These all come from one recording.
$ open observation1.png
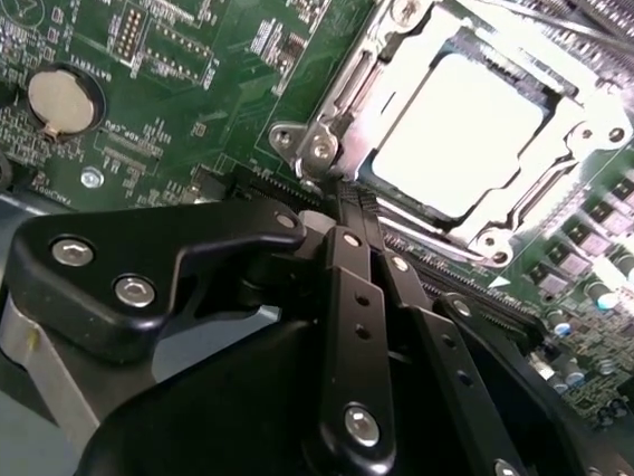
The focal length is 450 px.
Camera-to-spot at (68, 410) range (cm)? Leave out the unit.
6.6
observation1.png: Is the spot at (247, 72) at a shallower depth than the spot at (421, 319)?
no
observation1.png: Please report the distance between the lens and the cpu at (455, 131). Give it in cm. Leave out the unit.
13.7
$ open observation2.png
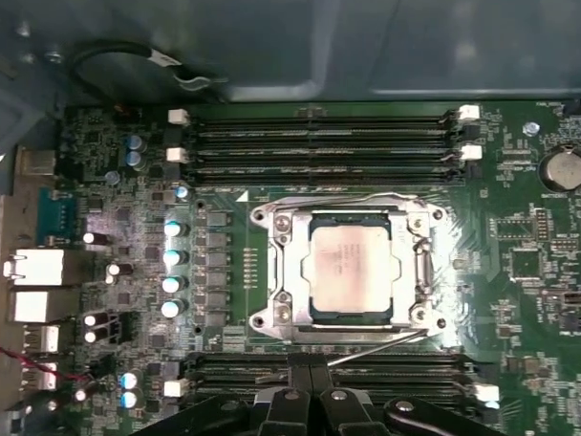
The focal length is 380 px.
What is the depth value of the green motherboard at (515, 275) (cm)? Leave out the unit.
19.7
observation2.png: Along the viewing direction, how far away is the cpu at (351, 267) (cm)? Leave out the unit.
19.1
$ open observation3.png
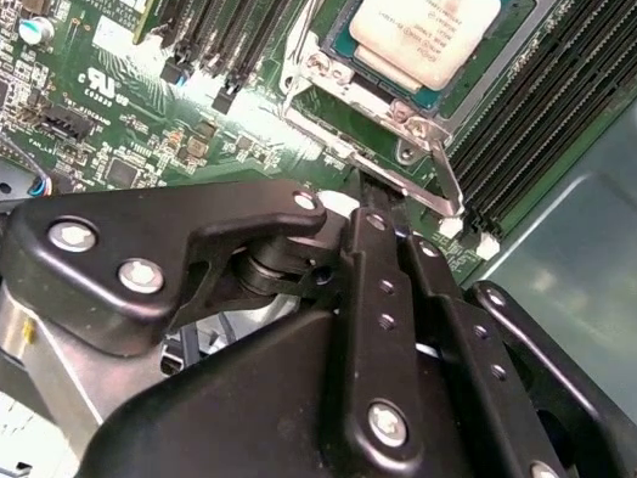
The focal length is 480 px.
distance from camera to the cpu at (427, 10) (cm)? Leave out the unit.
16.5
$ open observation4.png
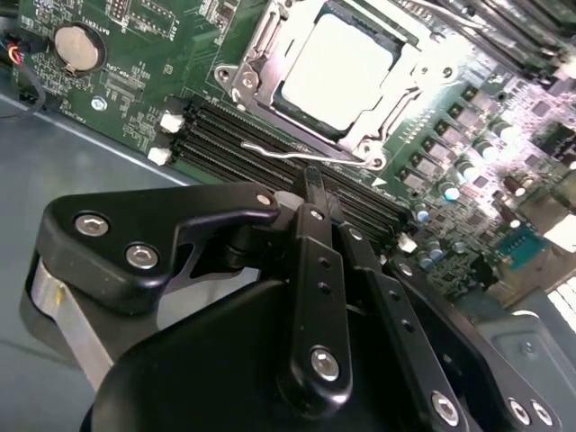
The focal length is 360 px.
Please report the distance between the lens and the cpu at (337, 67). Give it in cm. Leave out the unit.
16.6
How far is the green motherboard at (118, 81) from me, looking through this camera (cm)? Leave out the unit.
18.1
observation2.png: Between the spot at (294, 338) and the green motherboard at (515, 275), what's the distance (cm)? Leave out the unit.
11.9
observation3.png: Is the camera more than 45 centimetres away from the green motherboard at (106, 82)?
no
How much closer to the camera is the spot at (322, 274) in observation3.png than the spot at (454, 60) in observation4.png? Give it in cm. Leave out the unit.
5.1
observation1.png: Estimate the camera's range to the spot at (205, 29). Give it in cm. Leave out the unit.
13.1
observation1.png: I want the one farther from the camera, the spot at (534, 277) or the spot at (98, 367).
spot at (534, 277)
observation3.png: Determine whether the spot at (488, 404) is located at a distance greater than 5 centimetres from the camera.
yes
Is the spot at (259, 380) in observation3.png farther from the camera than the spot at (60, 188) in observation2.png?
no
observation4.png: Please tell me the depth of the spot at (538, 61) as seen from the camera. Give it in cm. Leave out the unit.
16.2
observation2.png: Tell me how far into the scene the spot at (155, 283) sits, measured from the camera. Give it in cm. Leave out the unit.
20.0
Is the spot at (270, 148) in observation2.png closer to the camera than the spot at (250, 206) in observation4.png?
no
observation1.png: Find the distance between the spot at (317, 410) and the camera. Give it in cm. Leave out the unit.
6.4
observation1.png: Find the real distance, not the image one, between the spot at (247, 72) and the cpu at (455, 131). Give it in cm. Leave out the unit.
6.7
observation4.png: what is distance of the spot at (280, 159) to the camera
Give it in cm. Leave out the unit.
19.9
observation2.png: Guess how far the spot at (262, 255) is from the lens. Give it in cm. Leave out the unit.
20.0
